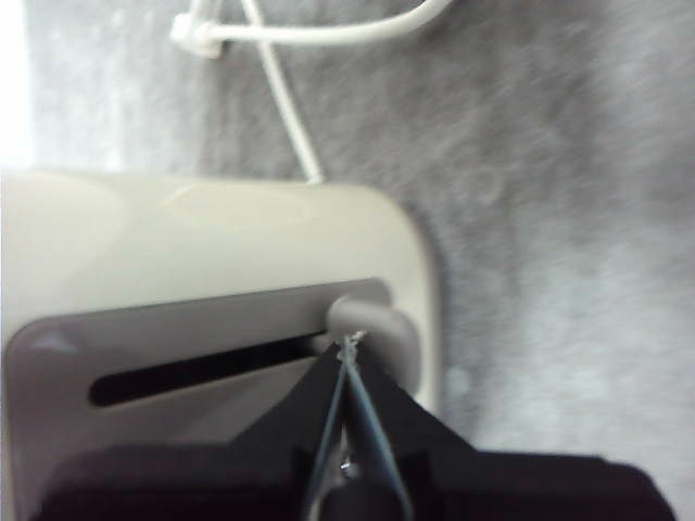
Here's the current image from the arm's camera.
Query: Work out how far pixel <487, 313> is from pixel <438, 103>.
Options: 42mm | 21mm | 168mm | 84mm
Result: 84mm
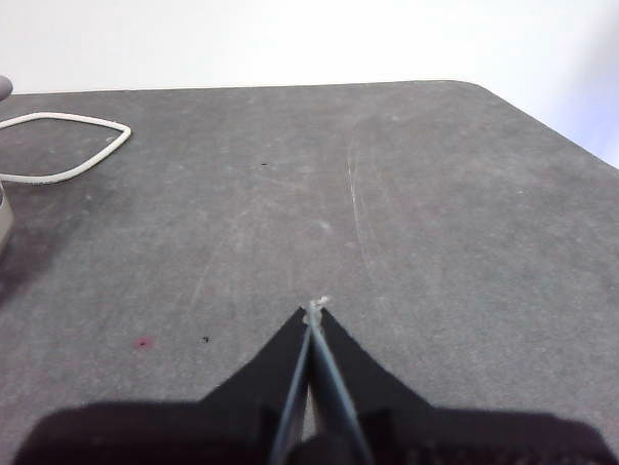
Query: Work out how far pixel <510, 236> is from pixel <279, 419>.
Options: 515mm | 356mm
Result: 356mm
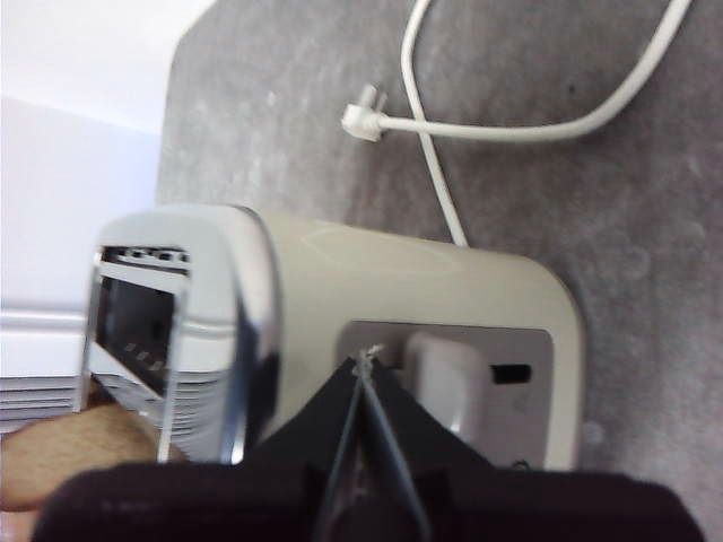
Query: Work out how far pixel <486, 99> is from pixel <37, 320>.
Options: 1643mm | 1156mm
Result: 1156mm
